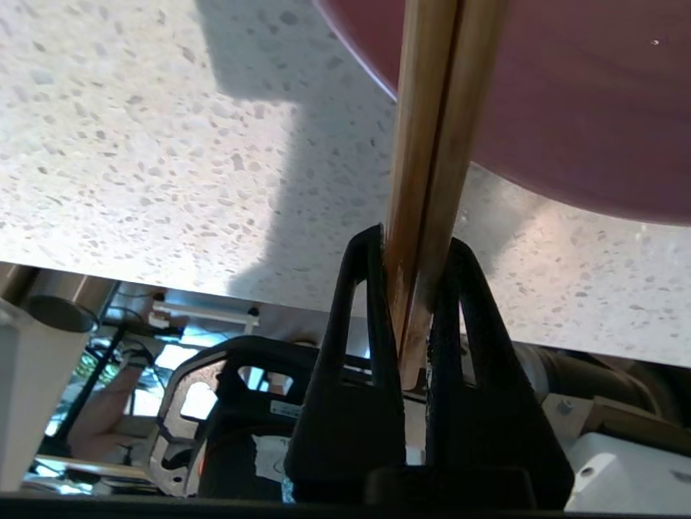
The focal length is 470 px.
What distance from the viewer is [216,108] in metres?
0.128

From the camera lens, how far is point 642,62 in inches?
4.05

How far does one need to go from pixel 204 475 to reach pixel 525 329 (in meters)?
0.201

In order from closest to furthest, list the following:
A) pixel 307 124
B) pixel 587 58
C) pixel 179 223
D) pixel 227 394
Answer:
pixel 587 58 < pixel 307 124 < pixel 179 223 < pixel 227 394

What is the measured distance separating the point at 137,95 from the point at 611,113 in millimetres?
120

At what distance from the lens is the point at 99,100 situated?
0.421 feet

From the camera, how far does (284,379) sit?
0.974 feet

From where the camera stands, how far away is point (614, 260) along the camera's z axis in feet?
0.543

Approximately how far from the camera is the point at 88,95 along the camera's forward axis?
127mm

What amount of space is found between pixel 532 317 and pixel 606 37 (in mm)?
124

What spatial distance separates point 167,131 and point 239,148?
0.067 ft

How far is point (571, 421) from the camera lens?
0.375 meters

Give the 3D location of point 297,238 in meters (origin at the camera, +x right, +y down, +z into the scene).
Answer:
(-0.016, -0.007, 0.168)

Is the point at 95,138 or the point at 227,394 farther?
the point at 227,394

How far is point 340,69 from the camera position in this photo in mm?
117

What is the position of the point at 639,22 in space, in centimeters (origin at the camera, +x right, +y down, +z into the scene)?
(6.4, -5.1, 9.8)

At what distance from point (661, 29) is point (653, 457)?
14.68 inches

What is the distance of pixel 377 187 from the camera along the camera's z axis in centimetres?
14.7

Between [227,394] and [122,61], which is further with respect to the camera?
[227,394]

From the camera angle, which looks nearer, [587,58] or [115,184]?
[587,58]

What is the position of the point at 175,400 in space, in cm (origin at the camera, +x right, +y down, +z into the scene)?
(-10.8, 9.1, 30.2)

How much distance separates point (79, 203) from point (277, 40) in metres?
0.095

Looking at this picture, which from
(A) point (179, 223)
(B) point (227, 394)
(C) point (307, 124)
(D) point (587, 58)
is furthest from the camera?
(B) point (227, 394)
